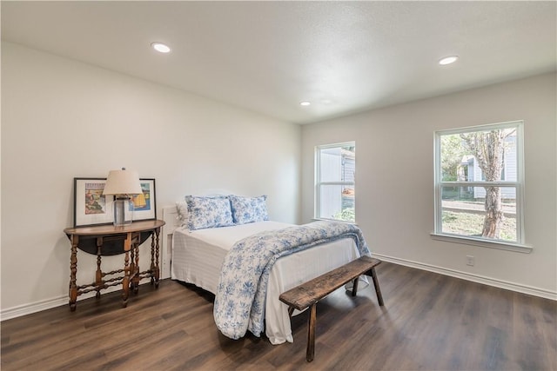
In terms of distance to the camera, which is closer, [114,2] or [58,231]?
[114,2]

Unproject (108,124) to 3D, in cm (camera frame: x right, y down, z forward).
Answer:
(-185, -66, 266)

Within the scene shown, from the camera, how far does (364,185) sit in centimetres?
412

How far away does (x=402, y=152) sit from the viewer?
369 centimetres

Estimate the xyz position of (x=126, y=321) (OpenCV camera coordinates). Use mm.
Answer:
(-1307, 1176, 2111)

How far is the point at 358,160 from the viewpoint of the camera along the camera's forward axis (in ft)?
13.8

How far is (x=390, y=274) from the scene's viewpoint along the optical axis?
329 centimetres

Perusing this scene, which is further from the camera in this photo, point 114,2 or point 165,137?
point 165,137

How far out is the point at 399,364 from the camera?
1643 millimetres

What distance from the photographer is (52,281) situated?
2.35 metres

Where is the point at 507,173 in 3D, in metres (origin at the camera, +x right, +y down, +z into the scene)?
(2.72, -0.14, 2.91)

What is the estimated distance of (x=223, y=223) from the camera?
309cm

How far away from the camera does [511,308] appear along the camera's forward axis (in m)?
2.38

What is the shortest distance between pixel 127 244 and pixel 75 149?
1.11m

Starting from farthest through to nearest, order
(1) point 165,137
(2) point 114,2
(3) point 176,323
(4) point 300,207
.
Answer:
(4) point 300,207
(1) point 165,137
(3) point 176,323
(2) point 114,2

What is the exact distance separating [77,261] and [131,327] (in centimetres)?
100

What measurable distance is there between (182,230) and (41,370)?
1570 millimetres

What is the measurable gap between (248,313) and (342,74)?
8.27 feet

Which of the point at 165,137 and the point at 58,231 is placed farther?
the point at 165,137

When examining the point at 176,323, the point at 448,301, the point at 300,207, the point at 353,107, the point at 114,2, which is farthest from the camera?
the point at 300,207

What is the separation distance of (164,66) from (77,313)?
252cm

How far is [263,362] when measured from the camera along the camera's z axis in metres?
1.65

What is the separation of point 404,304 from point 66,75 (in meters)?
4.06
